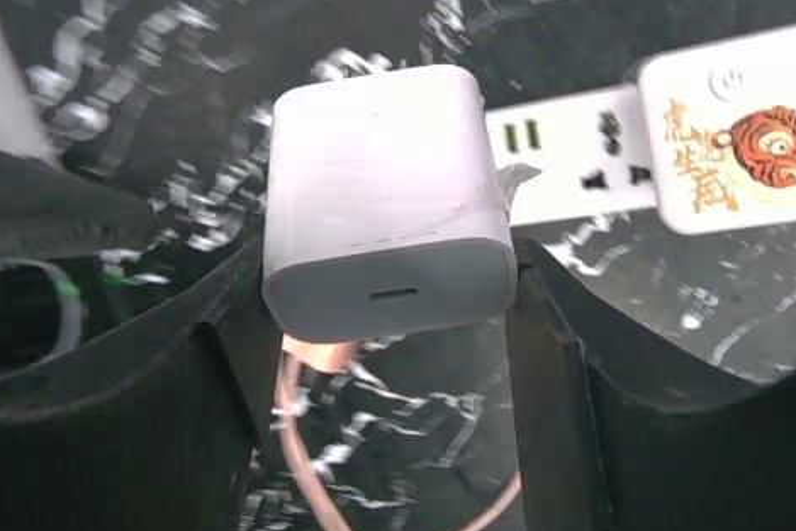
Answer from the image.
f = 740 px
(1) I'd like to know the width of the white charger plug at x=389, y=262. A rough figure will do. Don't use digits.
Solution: four centimetres
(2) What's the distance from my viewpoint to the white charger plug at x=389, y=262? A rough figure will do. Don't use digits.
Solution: twelve centimetres
